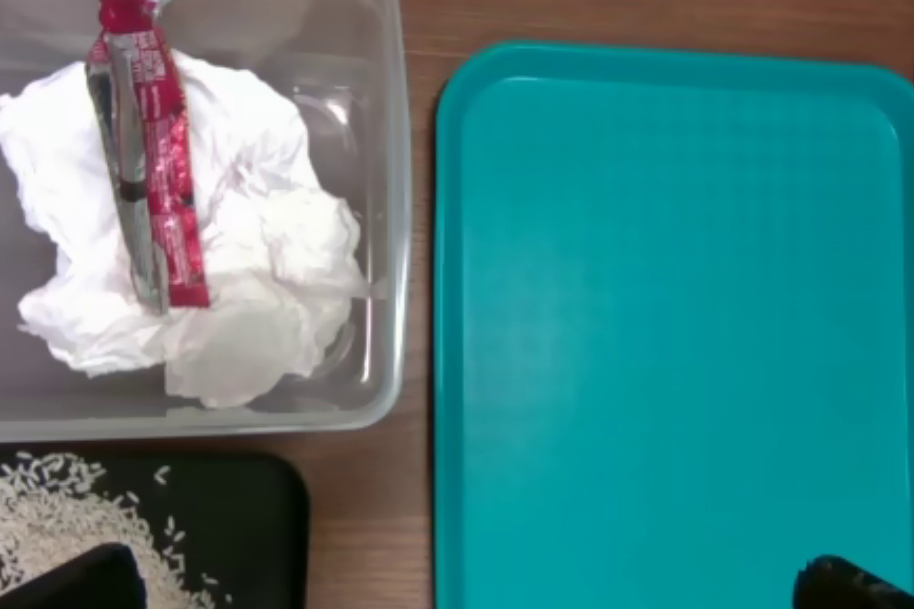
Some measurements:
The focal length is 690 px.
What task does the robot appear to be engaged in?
Sorting items between containers

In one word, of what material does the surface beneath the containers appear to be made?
Wood

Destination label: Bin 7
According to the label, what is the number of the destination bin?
The destination is bin number 7.

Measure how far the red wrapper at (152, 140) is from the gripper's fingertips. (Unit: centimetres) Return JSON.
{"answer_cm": 24.6}

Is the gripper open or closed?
The gripper is open.

